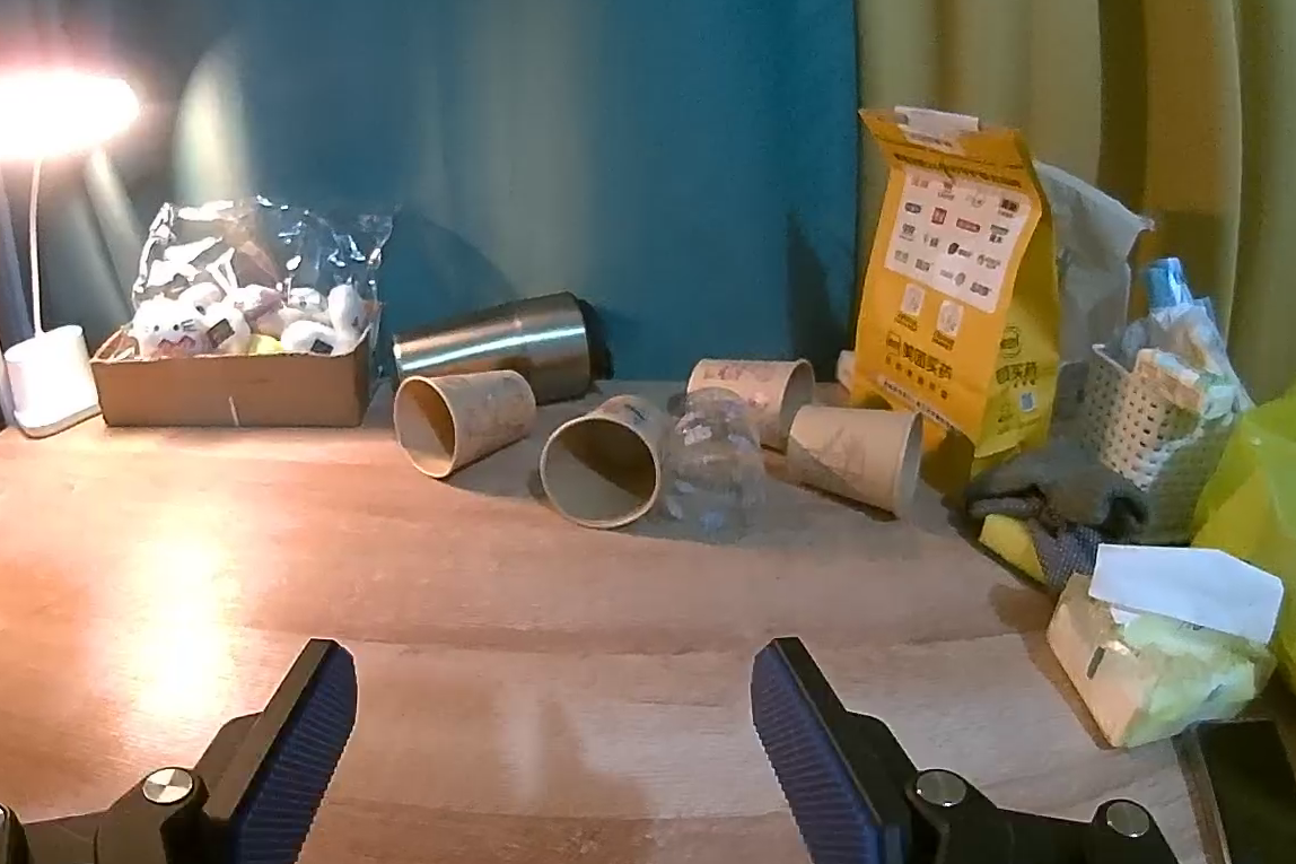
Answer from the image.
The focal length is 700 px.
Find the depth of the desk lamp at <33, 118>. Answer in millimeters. 402 millimeters.
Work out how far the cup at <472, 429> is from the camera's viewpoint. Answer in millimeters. 455 millimeters.
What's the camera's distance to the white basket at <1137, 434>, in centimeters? 33.6 centimeters.
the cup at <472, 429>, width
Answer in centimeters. 5.9 centimeters.
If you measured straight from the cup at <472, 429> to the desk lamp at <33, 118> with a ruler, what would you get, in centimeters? 46.4 centimeters.
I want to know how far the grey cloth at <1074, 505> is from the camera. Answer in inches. 12.4 inches.
